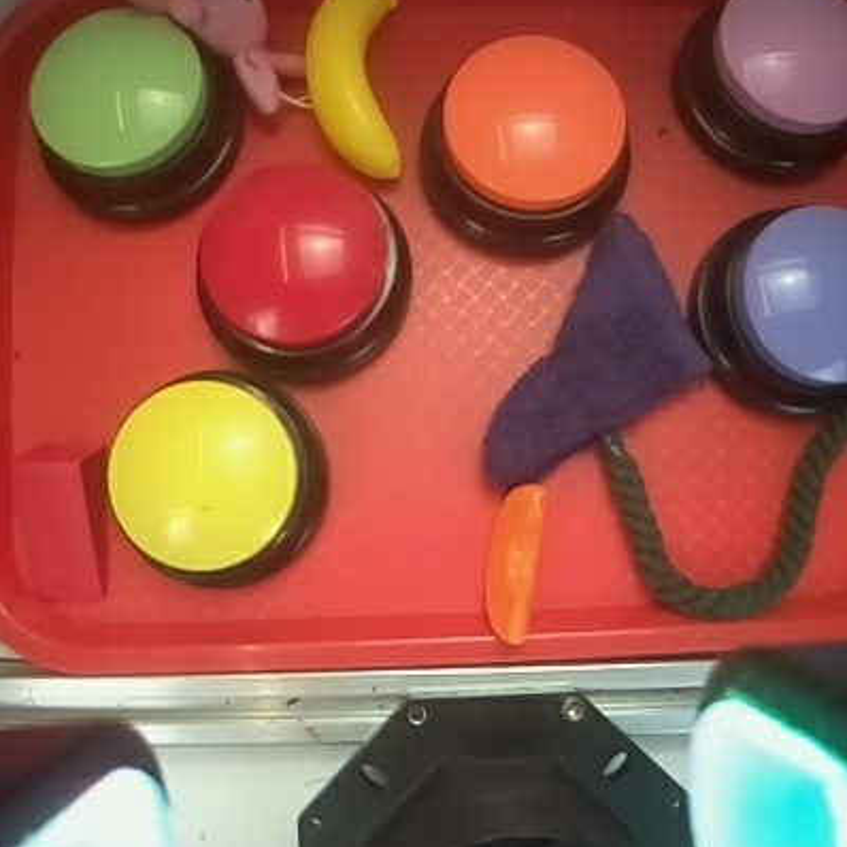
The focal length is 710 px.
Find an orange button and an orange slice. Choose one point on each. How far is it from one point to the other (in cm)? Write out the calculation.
Orange button: pixel (537, 120), depth ≈ 25.8 cm
Orange slice: pixel (513, 565), depth ≈ 27.0 cm
Offset in the image plane ≈ 16.7 cm
Depth offset = 27.0 − 25.8 = 1.2 cm
Distance = √(offset in the image plane² + depth offset²) = √(16.7² + 1.2²) = 16.7 cm
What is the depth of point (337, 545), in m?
0.287
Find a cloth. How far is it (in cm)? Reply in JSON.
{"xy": [599, 356], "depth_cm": 27.4}
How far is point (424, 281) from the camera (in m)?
0.292
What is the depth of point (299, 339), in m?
0.262
